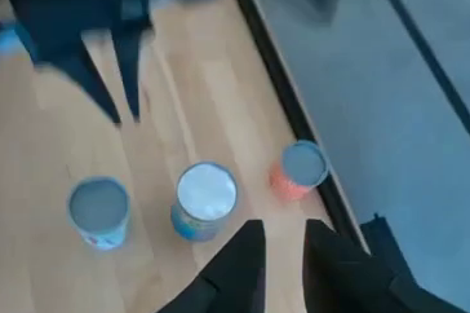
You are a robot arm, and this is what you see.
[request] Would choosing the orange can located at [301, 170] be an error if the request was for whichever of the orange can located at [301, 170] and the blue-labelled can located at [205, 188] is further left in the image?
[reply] Yes.
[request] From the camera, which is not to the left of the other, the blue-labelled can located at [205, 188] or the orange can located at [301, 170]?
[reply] The orange can.
